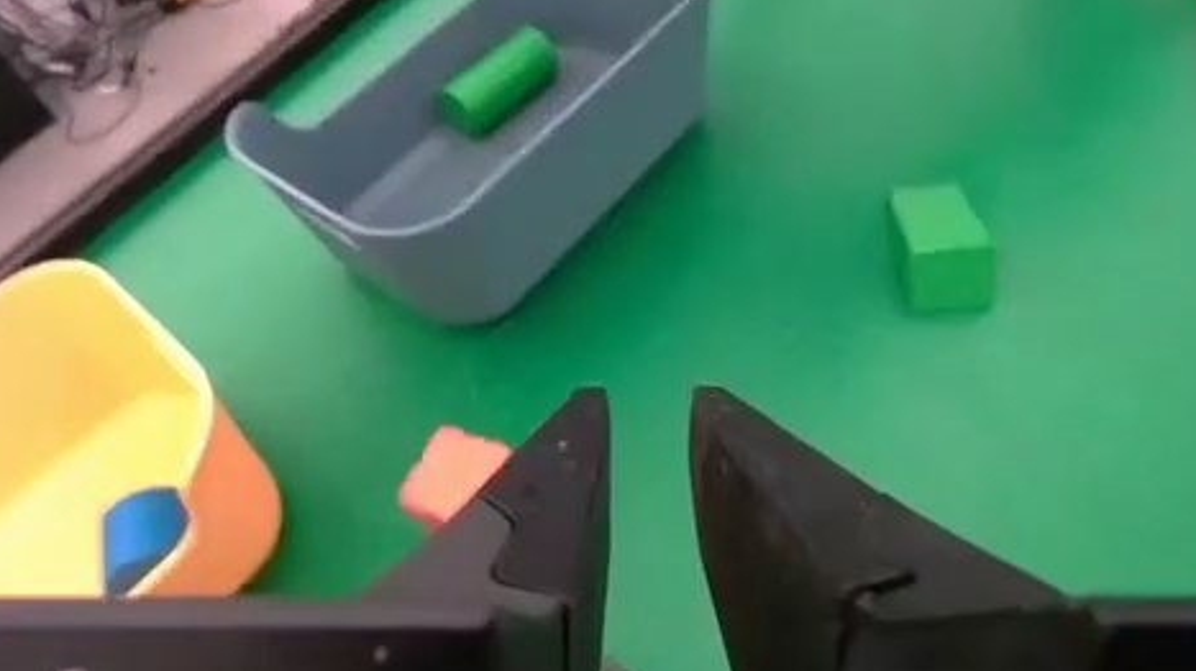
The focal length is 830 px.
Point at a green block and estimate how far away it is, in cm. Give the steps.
Location: (943, 244)
Opposite edges: (900, 252), (992, 245)
Size in the image = √((992 - 900)² + (252 - 245)²) = 92 px
Physical size ≈ 3.2 cm
Distance = focal length × physical size / size in the image = 830 × 3.2 / 92 = 28.9 cm
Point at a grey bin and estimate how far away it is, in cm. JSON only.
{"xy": [477, 236], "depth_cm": 30.9}
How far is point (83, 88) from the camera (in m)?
2.401
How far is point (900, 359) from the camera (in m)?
0.317
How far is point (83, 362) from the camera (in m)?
0.348
